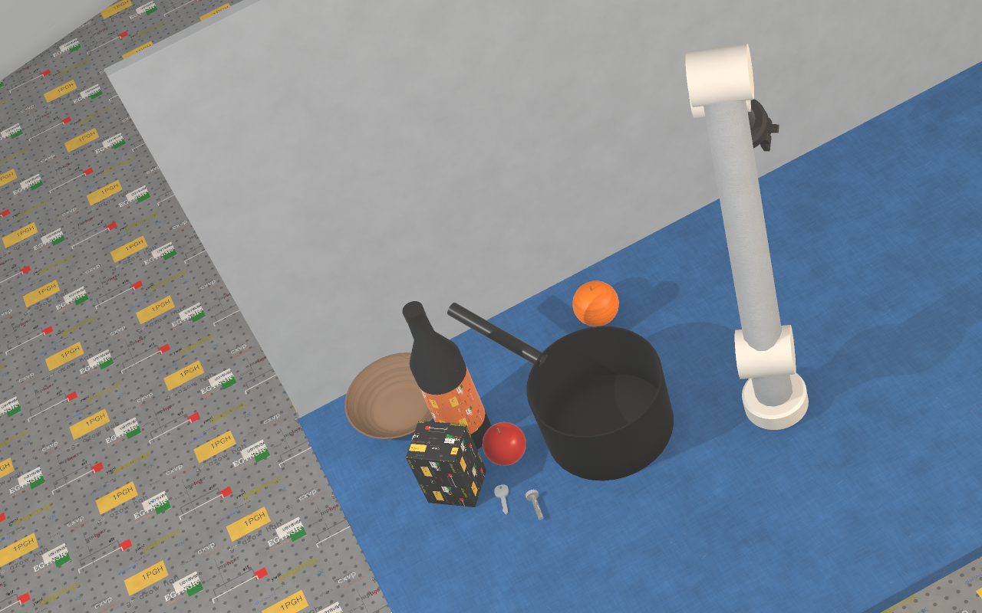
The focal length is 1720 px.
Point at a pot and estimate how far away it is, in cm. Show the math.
Location: (593, 397)
Opposite edges: (528, 400), (625, 329)
Size in pixels = √((625 − 528)² + (400 − 329)²) = 120 px
Physical size ≈ 17.8 cm
Distance = focal length × physical size ÷ size in pixels = 1720 × 17.8 ÷ 120 = 255.1 cm
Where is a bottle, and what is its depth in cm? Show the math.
Location: (443, 376)
Opposite edges: (418, 386), (466, 365)
Size in pixels = √((466 − 418)² + (386 − 365)²) = 52 px
Physical size ≈ 7.5 cm
Distance = focal length × physical size ÷ size in pixels = 1720 × 7.5 ÷ 52 = 248.1 cm
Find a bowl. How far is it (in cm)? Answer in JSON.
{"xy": [386, 399], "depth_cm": 270.7}
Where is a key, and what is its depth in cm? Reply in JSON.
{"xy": [502, 495], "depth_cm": 253.6}
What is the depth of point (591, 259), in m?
3.317
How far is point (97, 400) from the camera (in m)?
3.970
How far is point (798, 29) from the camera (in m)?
3.147
